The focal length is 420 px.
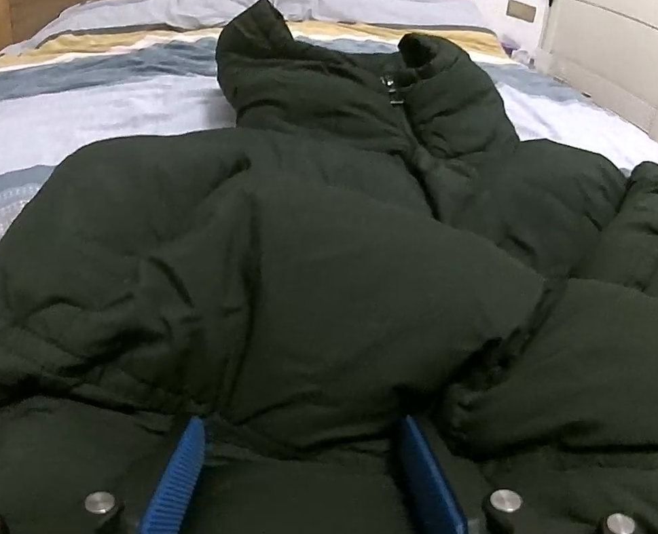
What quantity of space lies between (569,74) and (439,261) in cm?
193.0

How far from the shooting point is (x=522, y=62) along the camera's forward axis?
1.465 m

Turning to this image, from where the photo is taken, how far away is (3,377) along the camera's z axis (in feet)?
0.341

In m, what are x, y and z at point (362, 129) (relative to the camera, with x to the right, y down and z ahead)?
(0.027, -0.106, 0.310)

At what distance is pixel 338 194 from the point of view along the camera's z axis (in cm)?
14.3

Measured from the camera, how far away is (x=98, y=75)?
2.025ft

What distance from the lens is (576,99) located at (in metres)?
0.807

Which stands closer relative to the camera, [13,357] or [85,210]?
[13,357]

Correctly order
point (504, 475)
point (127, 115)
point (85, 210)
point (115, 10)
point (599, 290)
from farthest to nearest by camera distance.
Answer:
point (115, 10)
point (127, 115)
point (85, 210)
point (599, 290)
point (504, 475)

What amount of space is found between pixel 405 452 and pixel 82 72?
2.790ft

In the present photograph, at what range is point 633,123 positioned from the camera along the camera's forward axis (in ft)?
4.063

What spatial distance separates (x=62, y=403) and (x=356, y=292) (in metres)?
0.101

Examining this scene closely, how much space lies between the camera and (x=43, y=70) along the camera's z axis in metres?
0.687

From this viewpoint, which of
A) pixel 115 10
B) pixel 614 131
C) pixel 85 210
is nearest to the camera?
pixel 85 210

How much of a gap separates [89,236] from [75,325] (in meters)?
0.046

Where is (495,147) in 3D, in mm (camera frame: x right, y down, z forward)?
(147, -108, 342)

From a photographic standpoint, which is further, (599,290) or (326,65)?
(326,65)

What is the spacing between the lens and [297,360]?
11.7 cm

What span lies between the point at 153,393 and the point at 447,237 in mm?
108

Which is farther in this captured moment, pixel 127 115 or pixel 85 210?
pixel 127 115

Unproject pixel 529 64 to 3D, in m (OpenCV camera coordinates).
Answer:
(0.839, -0.860, 1.458)

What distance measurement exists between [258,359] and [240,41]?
0.361 m

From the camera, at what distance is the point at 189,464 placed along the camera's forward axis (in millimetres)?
88
